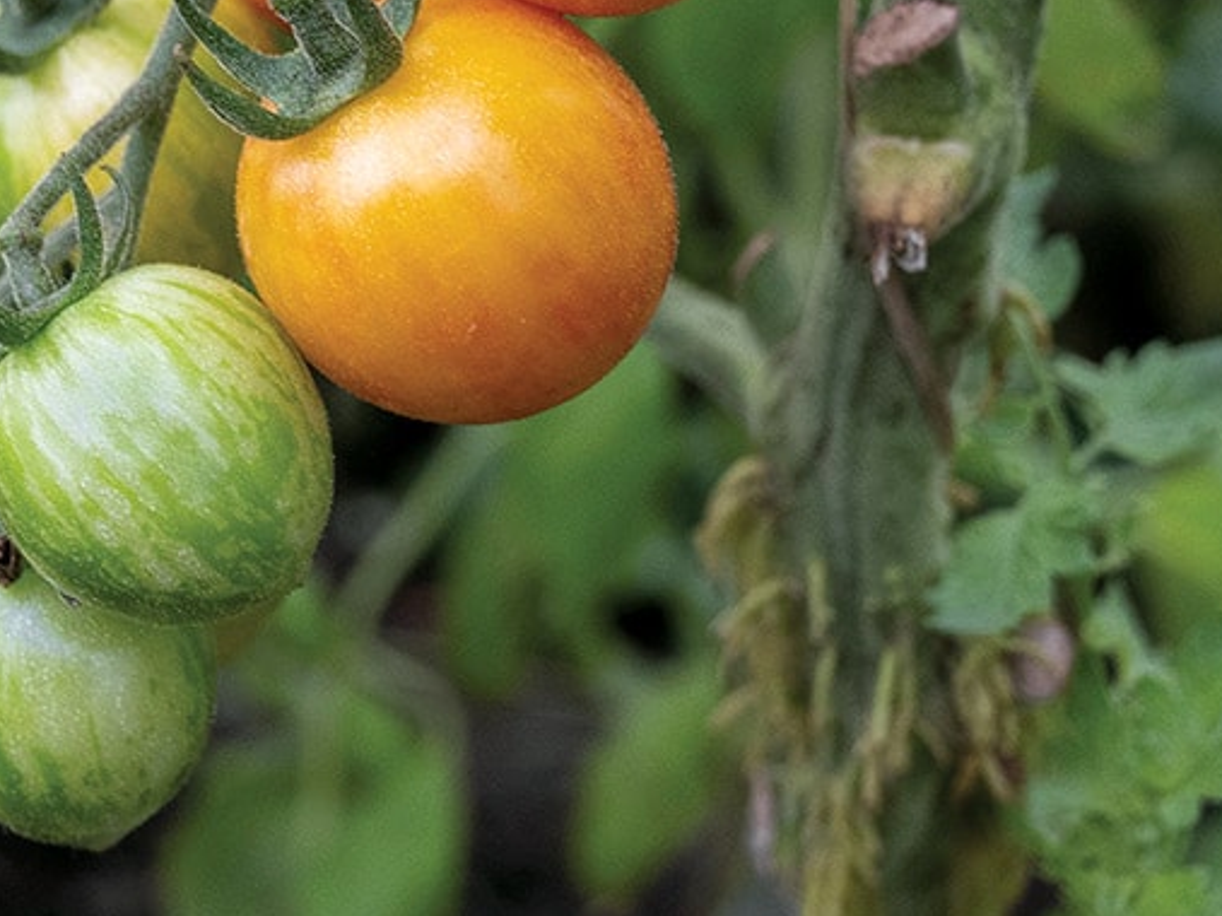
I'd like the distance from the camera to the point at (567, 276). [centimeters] 25
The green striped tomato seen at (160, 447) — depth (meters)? 0.25
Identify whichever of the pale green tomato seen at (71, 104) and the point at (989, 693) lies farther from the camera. point at (989, 693)
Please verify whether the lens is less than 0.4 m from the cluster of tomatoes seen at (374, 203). Yes.
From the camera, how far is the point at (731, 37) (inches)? 17
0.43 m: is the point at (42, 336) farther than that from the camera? No.
